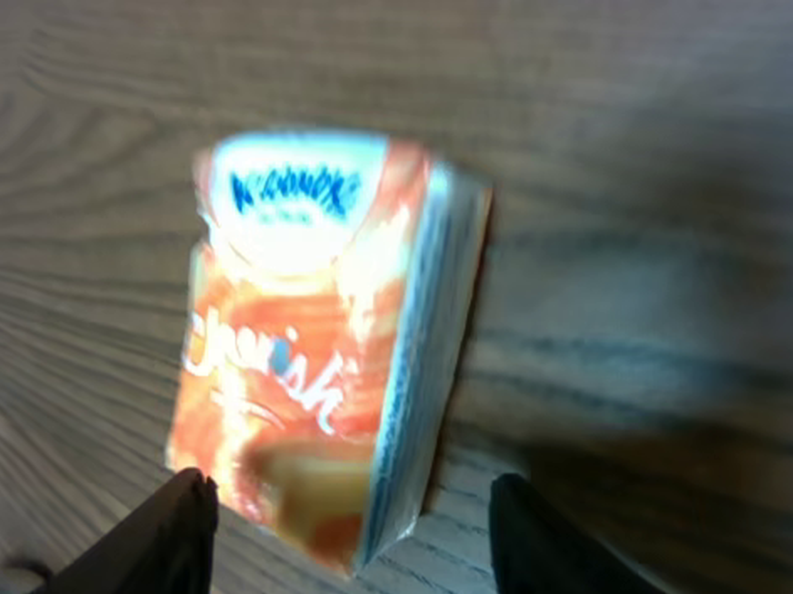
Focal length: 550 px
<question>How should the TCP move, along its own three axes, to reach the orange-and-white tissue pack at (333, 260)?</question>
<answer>0.005 m left, 0.039 m up and 0.015 m forward</answer>
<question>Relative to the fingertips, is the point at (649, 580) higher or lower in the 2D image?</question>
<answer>lower</answer>
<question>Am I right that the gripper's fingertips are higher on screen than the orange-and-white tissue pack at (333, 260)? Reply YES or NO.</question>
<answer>NO</answer>
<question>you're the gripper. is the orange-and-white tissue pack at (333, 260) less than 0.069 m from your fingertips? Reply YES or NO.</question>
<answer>YES</answer>
